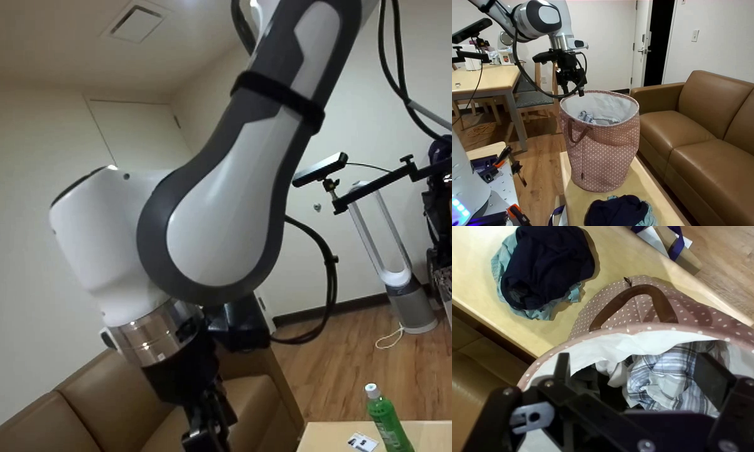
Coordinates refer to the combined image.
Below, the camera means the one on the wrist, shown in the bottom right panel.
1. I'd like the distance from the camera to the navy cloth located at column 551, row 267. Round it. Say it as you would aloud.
Fifty-six centimetres.
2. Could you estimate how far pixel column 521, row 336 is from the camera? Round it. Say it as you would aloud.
Seventy-nine centimetres.
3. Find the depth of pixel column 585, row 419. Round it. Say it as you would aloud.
Eight centimetres.
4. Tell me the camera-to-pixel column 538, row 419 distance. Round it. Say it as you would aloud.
Eleven centimetres.
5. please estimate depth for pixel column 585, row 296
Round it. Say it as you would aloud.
Seventy-one centimetres.
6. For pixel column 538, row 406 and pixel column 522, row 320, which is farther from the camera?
Pixel column 522, row 320.
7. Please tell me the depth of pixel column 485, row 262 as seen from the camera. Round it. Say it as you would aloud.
Seventy-one centimetres.
